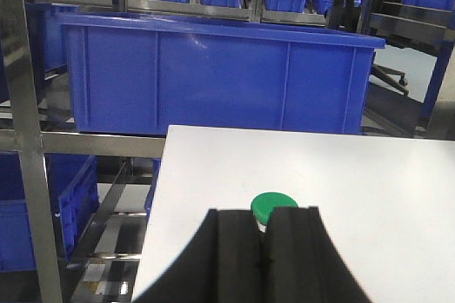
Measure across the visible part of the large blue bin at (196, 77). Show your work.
Physical size ≈ 43.8 cm
Edges: (68, 70), (367, 88)
Apparent size = √((367 − 68)² + (88 − 70)²) = 300 px
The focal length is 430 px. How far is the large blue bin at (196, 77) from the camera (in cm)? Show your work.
Depth = focal length × physical size ÷ apparent size = 430 × 43.8 ÷ 300 = 62.8 cm
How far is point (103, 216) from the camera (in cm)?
124.4
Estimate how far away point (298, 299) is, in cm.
7.9
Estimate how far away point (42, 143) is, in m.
0.645
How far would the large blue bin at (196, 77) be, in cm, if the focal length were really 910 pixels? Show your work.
Depth = focal length × physical size ÷ apparent size = 910 × 43.8 ÷ 300 = 132.9 cm
